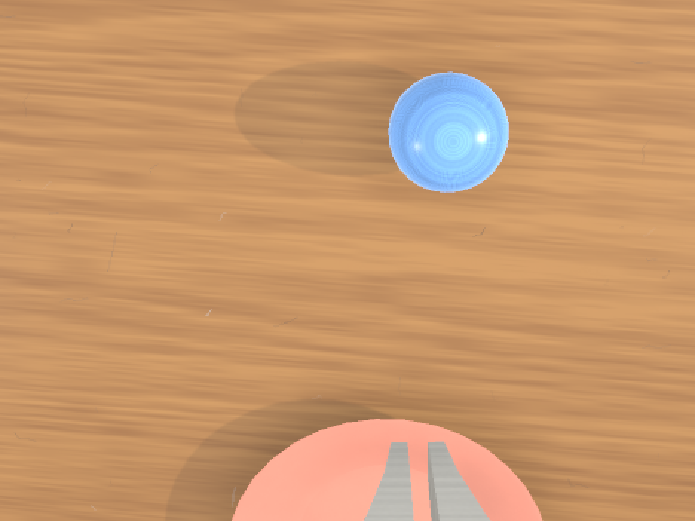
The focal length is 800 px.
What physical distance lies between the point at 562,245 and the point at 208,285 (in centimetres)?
19.6

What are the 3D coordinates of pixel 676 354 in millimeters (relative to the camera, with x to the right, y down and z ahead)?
(184, 52, 453)

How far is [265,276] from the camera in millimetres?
449

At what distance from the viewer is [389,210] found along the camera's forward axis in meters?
0.435

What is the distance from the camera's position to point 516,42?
1.335 feet

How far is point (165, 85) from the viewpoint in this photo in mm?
419

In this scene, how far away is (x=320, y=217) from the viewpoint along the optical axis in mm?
438

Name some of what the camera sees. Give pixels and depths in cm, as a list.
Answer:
- ball (449,132): 36.4 cm
- plate (339,487): 48.1 cm

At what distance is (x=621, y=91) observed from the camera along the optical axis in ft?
1.352

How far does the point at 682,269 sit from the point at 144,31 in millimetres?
314

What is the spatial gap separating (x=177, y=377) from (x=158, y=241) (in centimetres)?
8.2

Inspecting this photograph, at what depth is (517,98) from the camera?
41.5 centimetres

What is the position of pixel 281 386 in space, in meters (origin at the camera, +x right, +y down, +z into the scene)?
(-0.038, 0.073, 0.468)

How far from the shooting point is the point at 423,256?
17.40 inches
